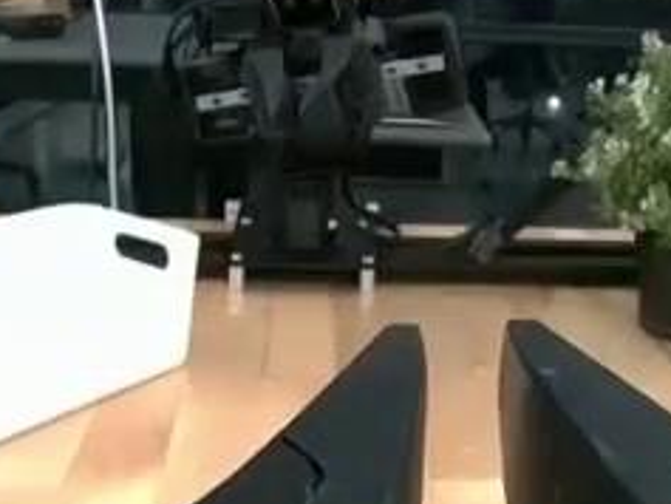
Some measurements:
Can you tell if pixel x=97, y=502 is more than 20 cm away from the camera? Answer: yep
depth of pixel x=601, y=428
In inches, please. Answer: 3.0 in
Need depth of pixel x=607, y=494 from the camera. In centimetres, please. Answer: 7.4 cm
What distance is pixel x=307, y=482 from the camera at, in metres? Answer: 0.068 m
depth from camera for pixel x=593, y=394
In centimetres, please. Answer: 8.2 cm
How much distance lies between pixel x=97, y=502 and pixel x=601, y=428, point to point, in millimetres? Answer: 403 mm
